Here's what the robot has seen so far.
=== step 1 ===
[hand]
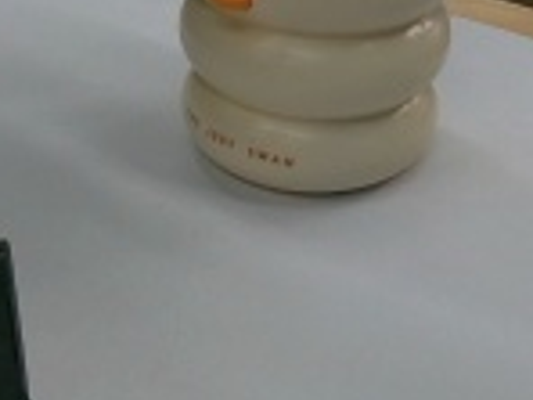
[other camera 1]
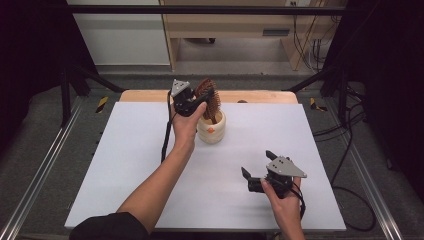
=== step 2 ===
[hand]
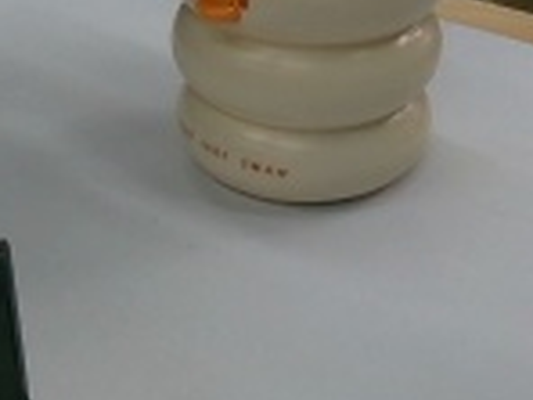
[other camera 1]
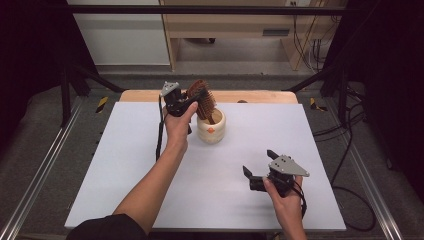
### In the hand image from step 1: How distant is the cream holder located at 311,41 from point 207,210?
7.4 cm

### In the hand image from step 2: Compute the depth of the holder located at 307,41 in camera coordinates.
25.9 cm

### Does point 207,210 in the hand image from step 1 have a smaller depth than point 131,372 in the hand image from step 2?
No

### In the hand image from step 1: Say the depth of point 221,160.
30.0 cm

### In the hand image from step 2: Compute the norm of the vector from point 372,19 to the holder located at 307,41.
2.2 cm

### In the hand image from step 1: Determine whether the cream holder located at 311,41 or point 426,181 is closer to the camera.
The cream holder located at 311,41

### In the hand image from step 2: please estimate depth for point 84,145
33.7 cm

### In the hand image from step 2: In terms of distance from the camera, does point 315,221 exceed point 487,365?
Yes

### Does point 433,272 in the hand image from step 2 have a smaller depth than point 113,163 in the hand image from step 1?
Yes

